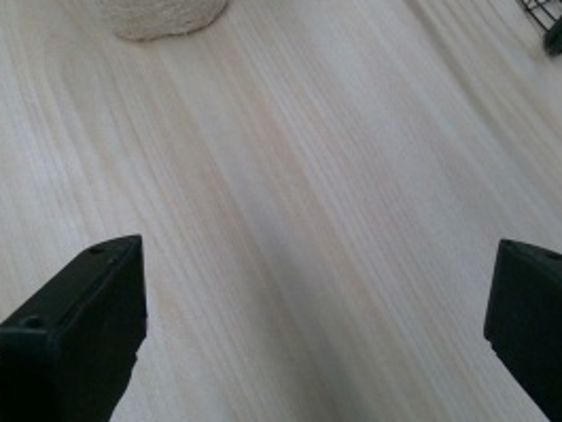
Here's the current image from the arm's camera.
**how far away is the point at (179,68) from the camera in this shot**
about 7.3 inches

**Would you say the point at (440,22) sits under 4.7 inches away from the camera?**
no

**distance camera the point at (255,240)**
about 6.6 inches

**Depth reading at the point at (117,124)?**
about 7.1 inches

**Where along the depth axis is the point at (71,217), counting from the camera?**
about 6.8 inches

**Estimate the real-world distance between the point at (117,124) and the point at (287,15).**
about 3.2 inches

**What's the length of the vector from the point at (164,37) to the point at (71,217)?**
about 3.2 inches

